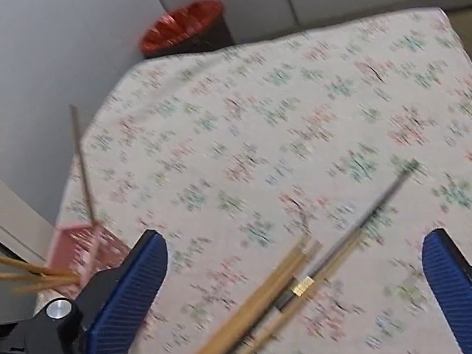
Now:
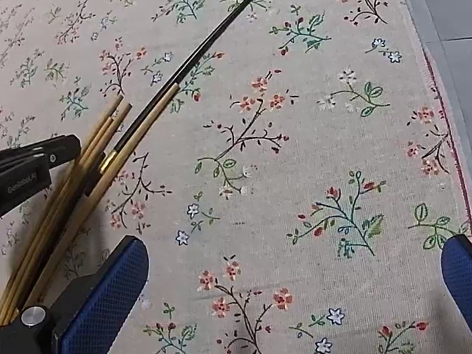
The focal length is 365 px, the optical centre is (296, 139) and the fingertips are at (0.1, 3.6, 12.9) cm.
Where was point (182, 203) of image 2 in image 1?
[373, 317]
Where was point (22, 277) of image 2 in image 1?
out of view
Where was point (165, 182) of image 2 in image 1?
[358, 303]
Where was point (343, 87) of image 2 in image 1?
out of view
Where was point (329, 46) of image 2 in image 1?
out of view
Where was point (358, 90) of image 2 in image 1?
out of view
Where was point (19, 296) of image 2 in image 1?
out of view
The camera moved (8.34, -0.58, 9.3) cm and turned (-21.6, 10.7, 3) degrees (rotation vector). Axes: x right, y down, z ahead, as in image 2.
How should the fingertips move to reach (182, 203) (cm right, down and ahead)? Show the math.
Same point in image 1: (373, 317)
Lens distortion: too large to triangulate
Depth by eye ≈ 21.4 cm
Right of the camera ≈ -7.1 cm
Down from the camera ≈ 3.9 cm
Offset = (right, down, depth) − fingertips = (-7.1, 3.9, 21.4) − (0.1, 3.6, 12.9) = (-7.2, 0.3, 8.5) cm
Between the fingers? no
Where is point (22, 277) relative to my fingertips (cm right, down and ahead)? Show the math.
Same point in image 1: out of view, so can't triangulate
Depth by eye ≈ 21.4 cm
Right of the camera ≈ -22.0 cm
Down from the camera ≈ 11.1 cm
Offset = (right, down, depth) − fingertips = (-22.0, 11.1, 21.4) − (0.1, 3.6, 12.9) = (-22.1, 7.5, 8.5) cm
Between the fingers? no
